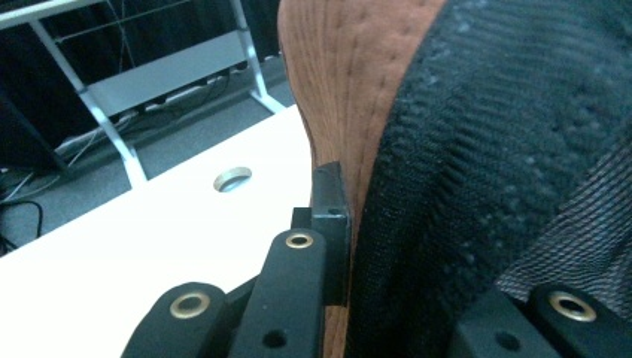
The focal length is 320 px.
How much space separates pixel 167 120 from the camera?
73.34 inches

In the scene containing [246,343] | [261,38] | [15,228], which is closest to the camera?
[246,343]

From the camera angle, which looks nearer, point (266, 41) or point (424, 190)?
point (424, 190)

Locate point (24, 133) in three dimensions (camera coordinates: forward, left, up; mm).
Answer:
(1255, 1140, 180)

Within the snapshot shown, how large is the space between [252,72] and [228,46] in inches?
6.70

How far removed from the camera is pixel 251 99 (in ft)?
6.181

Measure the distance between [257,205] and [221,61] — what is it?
1.482m

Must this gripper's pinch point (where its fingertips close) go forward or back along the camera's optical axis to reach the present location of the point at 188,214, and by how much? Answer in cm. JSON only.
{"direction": "forward", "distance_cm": 25.5}

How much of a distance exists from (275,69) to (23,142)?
54.08 inches

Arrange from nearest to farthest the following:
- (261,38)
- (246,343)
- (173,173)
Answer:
(246,343), (173,173), (261,38)

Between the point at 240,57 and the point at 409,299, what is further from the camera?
the point at 240,57

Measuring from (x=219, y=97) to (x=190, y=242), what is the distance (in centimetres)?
178.9

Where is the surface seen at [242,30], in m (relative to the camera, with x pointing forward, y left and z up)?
(1.574, 0.361, 0.727)

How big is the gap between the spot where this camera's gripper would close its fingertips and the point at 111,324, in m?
0.280

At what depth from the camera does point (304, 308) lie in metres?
0.056

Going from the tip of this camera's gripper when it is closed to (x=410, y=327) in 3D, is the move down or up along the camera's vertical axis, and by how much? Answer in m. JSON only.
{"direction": "down", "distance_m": 0.024}

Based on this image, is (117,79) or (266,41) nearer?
(117,79)

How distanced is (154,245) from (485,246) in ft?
1.164

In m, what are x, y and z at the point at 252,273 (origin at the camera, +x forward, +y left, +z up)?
(0.295, 0.058, -0.086)

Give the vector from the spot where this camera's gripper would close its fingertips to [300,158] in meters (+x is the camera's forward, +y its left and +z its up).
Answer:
(0.295, 0.030, 0.033)

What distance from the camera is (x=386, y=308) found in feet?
0.238

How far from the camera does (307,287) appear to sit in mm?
61

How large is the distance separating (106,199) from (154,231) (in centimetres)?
127.9

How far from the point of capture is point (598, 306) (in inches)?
2.28

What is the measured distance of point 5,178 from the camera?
1.670 metres

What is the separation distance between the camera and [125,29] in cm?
150.8

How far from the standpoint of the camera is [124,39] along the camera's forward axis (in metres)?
1.518
